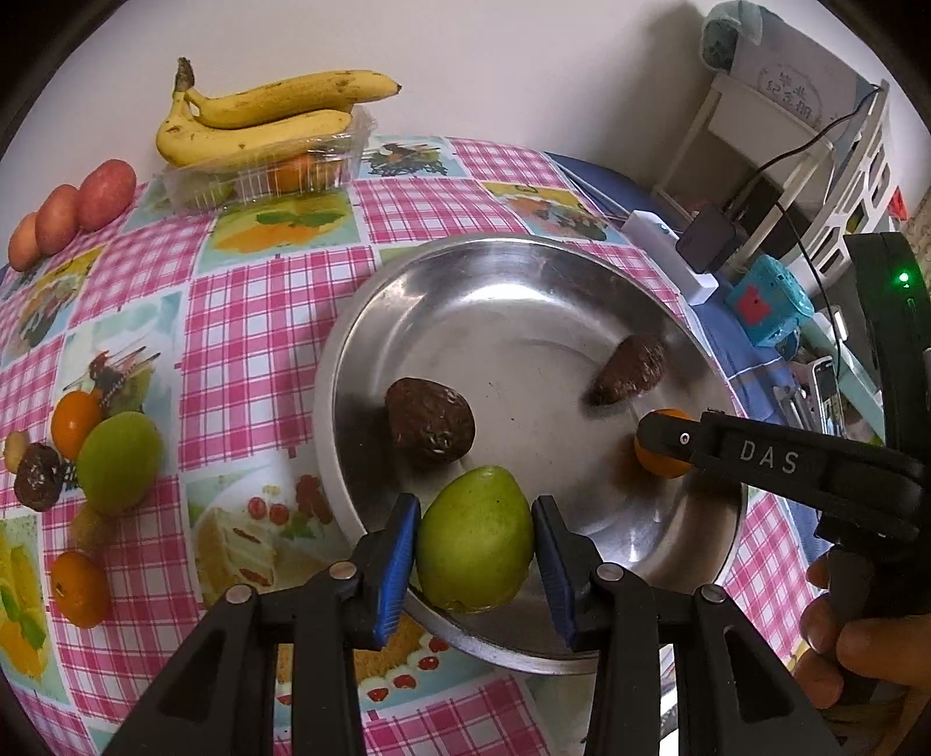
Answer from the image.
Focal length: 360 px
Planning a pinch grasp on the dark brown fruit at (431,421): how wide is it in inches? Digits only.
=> 1.3
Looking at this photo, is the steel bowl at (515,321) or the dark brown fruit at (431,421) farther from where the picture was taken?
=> steel bowl
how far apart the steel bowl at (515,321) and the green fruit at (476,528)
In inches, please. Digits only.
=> 5.7
